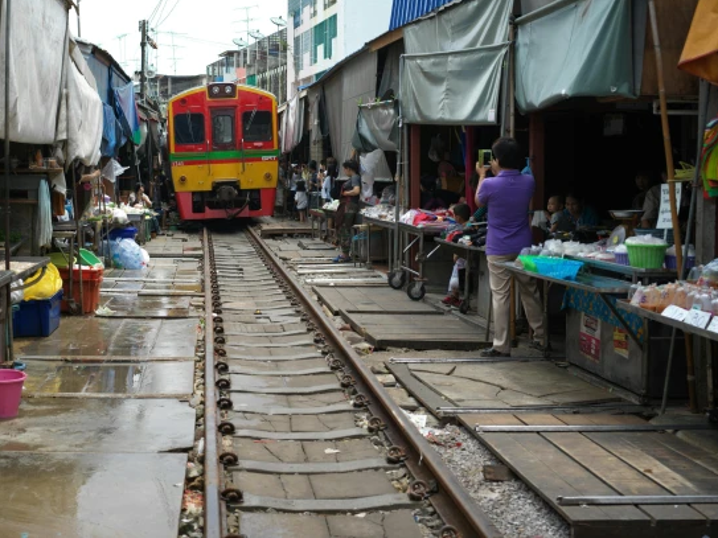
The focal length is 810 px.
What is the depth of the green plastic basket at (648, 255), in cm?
568.4
